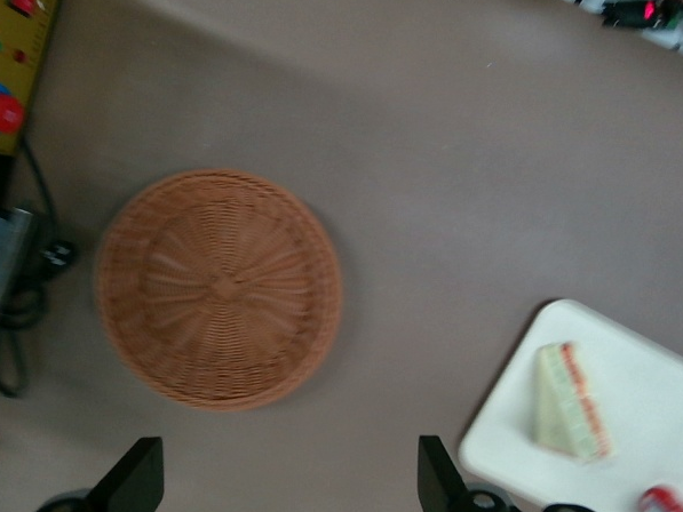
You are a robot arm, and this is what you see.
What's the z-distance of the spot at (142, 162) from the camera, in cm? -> Approximately 56.6 cm.
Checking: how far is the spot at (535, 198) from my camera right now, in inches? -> The depth is 22.2 in.
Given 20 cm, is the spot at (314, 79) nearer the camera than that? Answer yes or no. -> no
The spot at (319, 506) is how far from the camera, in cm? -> Estimated at 61.3 cm.
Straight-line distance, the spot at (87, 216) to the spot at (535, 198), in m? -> I'd say 0.575 m.
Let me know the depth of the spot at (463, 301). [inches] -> I'd say 22.8 in.
